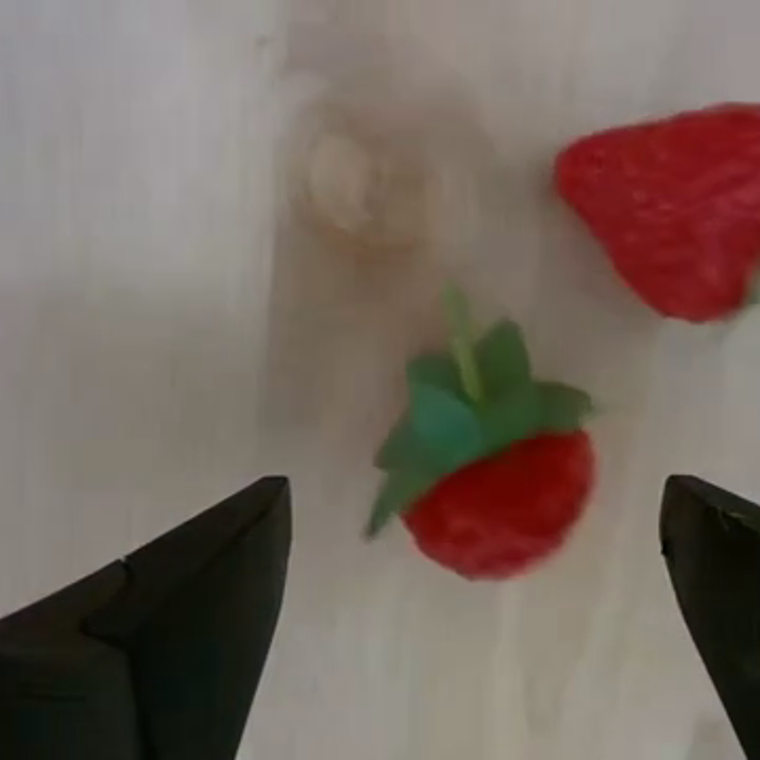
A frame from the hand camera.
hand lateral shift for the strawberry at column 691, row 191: Right by 3.0 cm
